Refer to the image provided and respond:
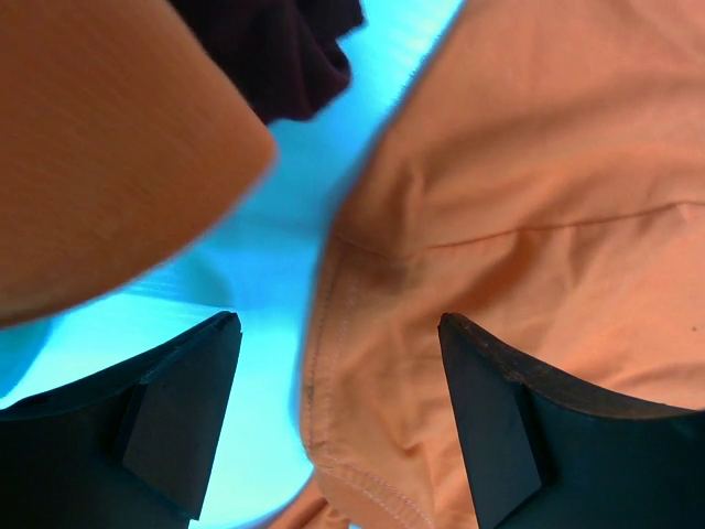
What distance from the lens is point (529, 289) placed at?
157mm

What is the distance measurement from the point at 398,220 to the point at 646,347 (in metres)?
0.128

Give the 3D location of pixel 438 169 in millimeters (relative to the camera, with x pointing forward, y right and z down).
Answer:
(132, 25, -31)

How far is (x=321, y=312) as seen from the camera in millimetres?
157

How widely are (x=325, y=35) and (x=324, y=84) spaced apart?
0.42 inches

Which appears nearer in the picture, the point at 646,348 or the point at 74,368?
the point at 74,368

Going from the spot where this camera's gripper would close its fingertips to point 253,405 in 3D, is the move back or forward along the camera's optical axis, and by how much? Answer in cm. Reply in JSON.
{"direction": "forward", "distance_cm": 3.1}

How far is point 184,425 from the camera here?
0.323 ft

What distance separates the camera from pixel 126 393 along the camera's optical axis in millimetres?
78

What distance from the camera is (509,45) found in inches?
4.60

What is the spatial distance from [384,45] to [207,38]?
5.0cm

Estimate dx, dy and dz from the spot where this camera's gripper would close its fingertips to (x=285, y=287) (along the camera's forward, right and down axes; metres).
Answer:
(0.002, -0.019, -0.011)

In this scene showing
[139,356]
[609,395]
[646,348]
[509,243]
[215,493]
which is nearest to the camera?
[609,395]

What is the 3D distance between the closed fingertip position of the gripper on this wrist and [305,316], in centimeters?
1.6

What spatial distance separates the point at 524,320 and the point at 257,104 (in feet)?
0.399

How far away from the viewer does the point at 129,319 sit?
153mm

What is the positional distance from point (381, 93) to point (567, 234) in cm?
8.3

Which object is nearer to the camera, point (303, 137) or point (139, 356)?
point (139, 356)

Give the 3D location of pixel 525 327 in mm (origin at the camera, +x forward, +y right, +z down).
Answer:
(163, 65, 22)

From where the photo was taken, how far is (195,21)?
0.079 meters

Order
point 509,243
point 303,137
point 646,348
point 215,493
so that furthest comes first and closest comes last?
point 215,493 > point 646,348 > point 509,243 > point 303,137

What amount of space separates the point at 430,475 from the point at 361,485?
0.033m

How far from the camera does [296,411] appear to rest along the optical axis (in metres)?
0.186

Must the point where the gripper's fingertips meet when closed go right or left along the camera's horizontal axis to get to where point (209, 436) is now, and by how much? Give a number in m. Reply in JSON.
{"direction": "left", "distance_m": 0.033}

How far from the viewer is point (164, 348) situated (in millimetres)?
105

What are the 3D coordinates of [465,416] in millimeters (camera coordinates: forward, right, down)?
(113, 29, 38)

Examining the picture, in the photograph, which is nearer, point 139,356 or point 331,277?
point 139,356
